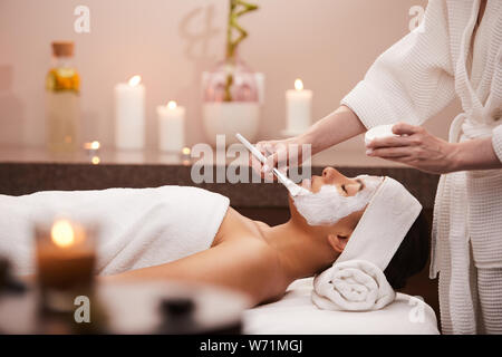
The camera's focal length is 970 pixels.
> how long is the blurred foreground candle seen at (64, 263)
0.10 metres.
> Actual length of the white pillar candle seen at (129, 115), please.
0.20 metres.
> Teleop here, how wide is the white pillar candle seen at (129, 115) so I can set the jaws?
0.08 metres.
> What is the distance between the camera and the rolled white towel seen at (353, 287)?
1.71 metres.
